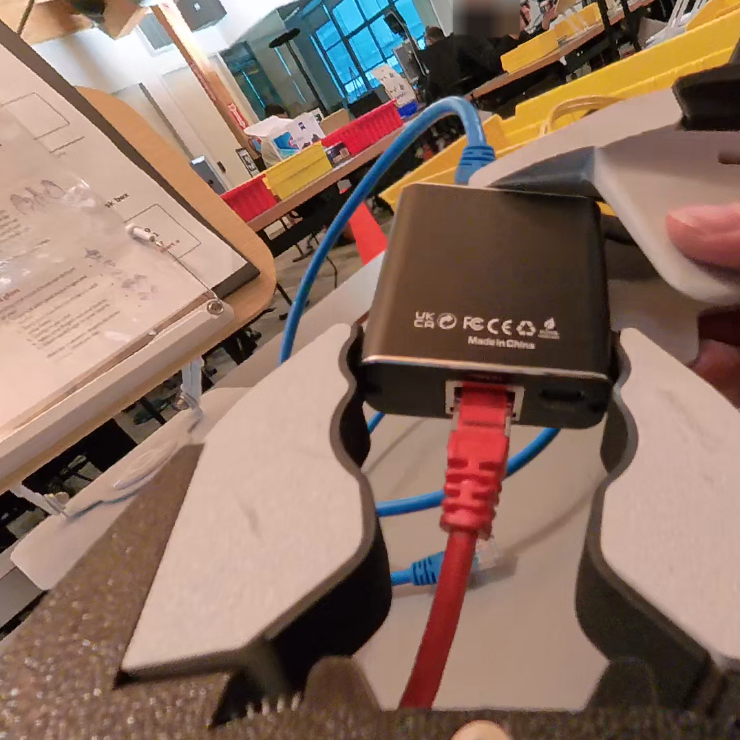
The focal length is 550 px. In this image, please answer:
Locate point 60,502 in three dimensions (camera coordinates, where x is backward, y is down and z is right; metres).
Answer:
(-0.543, 0.114, -0.250)

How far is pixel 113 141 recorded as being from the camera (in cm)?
50.1

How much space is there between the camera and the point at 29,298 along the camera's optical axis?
17.31 inches

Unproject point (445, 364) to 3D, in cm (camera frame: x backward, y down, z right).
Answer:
(-11.1, -0.1, 1.7)

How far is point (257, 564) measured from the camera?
7.5cm

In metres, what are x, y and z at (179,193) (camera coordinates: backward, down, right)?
(-0.499, -0.145, -0.143)

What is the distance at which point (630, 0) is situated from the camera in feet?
11.112

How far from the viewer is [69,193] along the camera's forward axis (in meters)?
0.475

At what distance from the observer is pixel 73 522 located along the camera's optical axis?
1.762ft

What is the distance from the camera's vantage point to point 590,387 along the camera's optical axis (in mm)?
105

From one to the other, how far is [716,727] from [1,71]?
1.978 ft

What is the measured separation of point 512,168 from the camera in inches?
5.36

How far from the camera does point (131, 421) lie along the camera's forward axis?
3.323 meters
